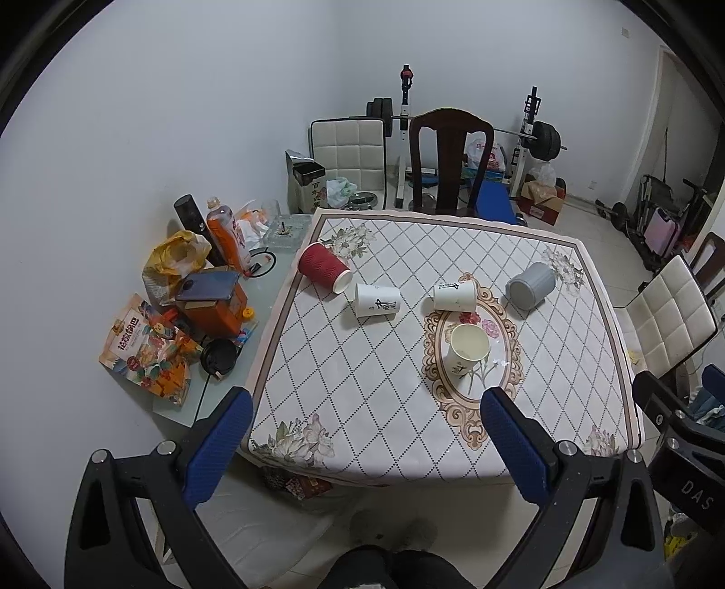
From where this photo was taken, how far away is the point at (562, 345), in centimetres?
52.3 centimetres
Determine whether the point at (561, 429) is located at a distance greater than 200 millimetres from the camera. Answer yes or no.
yes
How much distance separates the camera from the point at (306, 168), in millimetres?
1140 millimetres
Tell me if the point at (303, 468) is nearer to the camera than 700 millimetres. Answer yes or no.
yes
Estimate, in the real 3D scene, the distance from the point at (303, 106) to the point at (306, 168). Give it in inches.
15.7 inches
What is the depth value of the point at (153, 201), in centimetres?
47.1 centimetres
